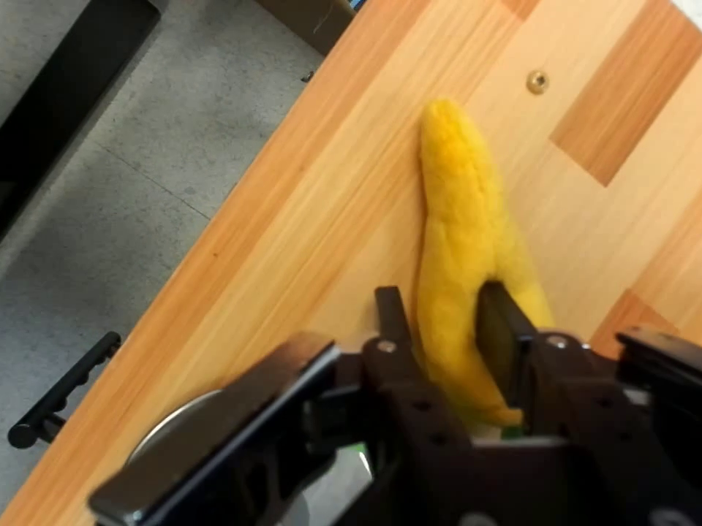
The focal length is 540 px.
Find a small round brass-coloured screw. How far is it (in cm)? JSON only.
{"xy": [537, 82], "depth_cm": 18.7}
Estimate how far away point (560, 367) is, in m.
0.115
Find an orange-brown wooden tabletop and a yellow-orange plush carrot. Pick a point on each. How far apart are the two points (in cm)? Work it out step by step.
Orange-brown wooden tabletop: at (335, 242), depth: about 18.2 cm
Yellow-orange plush carrot: at (463, 212), depth: about 16.1 cm
Offset in the image plane: about 4.0 cm
Depth offset = 18.2 - 16.1 = 2.1 cm
Straight-line distance = sqrt(offset in the image plane^2 + depth offset^2) = sqrt(4.0^2 + 2.1^2) = 4.5 cm
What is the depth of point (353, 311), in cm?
18.3
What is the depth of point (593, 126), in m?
0.195
